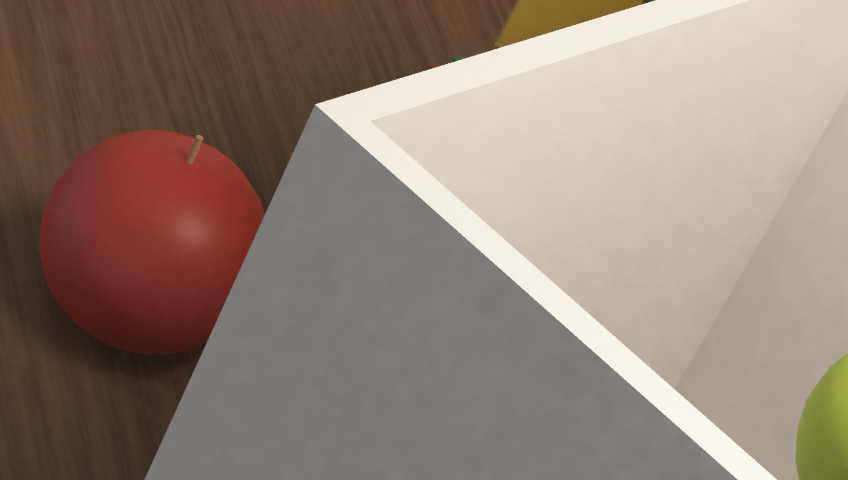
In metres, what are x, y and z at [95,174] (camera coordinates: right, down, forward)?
(-0.106, -0.021, 0.946)

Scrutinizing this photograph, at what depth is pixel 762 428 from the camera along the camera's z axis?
1013mm

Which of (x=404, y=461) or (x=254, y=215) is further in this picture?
(x=254, y=215)

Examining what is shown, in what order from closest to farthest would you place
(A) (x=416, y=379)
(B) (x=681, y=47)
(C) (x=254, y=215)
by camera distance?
(A) (x=416, y=379) < (B) (x=681, y=47) < (C) (x=254, y=215)

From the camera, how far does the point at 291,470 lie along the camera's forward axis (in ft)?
2.455

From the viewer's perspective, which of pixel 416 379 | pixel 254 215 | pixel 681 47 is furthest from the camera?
pixel 254 215

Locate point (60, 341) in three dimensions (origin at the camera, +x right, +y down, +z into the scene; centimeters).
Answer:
(-12.0, 3.3, 96.8)

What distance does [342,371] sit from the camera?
729 millimetres

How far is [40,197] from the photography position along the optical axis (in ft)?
3.363

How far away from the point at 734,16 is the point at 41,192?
0.956 feet

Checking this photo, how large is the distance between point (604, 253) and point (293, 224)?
0.618 feet

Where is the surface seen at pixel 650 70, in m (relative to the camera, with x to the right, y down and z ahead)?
(0.064, -0.048, 0.826)

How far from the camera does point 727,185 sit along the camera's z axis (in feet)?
3.067

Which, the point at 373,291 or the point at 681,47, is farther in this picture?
the point at 681,47

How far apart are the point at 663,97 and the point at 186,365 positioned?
0.218 metres

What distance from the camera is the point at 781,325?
998 mm

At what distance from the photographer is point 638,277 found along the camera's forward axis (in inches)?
36.63

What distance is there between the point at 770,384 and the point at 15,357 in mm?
257

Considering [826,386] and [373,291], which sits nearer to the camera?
[373,291]

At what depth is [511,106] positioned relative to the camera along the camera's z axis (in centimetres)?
77.3

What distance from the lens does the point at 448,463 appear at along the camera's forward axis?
714 millimetres

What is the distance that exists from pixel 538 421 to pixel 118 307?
0.278m
